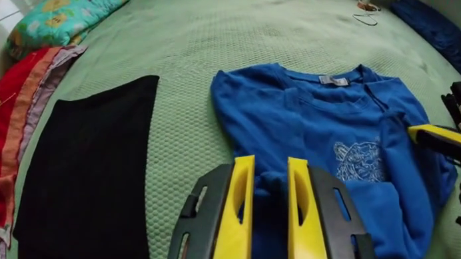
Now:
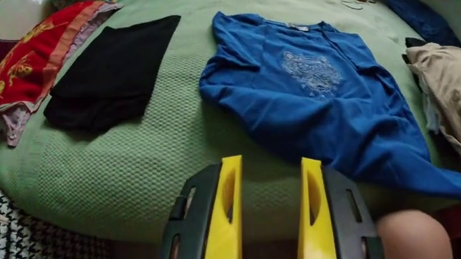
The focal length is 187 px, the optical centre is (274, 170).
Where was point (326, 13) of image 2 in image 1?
[349, 40]
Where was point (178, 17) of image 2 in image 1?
[155, 80]
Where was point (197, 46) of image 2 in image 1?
[197, 154]
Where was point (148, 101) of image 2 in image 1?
out of view
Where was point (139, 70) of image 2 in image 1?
[116, 221]
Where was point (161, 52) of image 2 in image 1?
[140, 172]
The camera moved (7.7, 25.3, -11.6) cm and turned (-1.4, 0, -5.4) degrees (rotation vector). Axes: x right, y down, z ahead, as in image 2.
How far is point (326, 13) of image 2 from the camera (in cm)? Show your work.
Same point in image 1: (349, 40)
Lens distortion: too large to triangulate
Depth by eye: about 60.9 cm
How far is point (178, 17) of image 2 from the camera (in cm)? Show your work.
Same point in image 1: (155, 80)
Lens distortion: too large to triangulate
Depth by eye: about 40.0 cm
